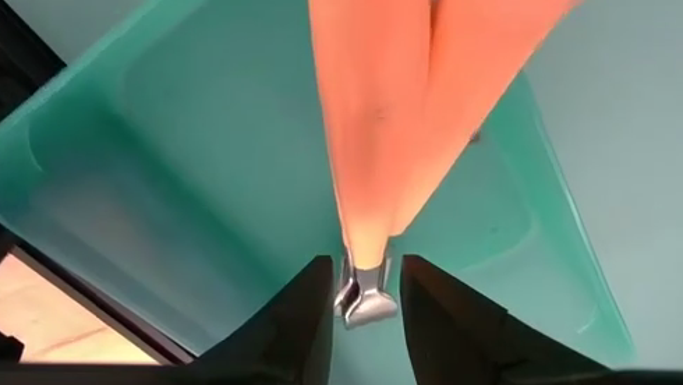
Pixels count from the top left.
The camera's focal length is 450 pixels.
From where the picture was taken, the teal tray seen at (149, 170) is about 18 centimetres away.
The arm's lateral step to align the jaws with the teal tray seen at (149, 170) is 8 centimetres left.
